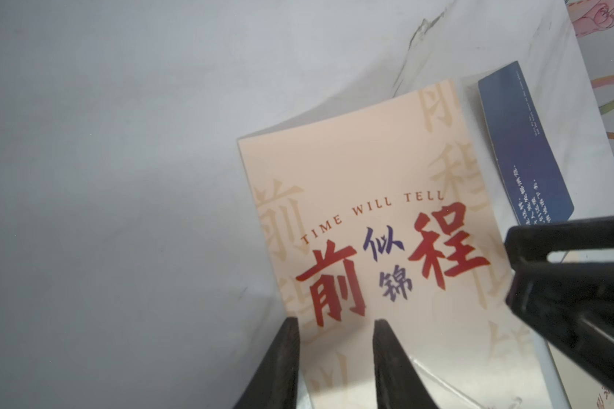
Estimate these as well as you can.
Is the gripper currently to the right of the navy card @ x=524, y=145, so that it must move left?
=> No
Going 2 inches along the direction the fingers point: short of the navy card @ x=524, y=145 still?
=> Yes
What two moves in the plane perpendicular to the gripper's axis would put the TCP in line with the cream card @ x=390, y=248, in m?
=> Right: 0.020 meters, then up: 0.023 meters
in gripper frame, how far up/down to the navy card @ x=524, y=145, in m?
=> Up: 0.029 meters
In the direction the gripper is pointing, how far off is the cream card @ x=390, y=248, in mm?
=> 21 millimeters
